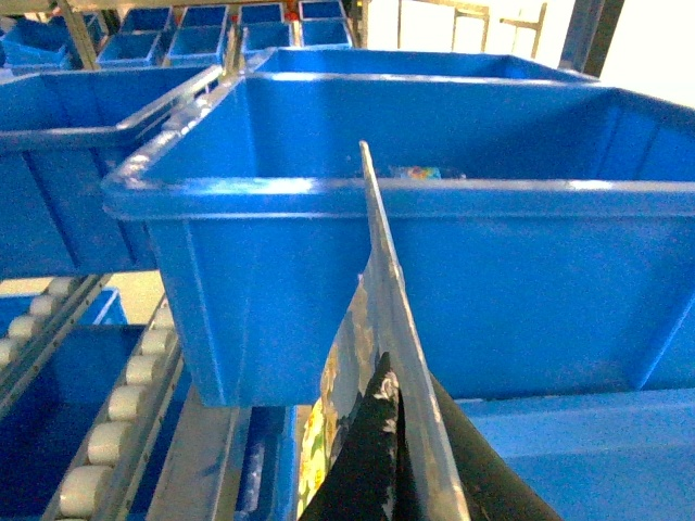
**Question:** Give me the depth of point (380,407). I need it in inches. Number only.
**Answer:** 3.1

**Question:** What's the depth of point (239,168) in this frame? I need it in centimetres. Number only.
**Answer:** 45.7

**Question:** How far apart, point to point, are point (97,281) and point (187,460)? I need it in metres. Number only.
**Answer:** 0.368

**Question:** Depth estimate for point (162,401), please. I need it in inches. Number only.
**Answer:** 15.1

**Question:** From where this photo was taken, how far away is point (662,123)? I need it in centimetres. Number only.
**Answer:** 45.9

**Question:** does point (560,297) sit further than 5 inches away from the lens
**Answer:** Yes

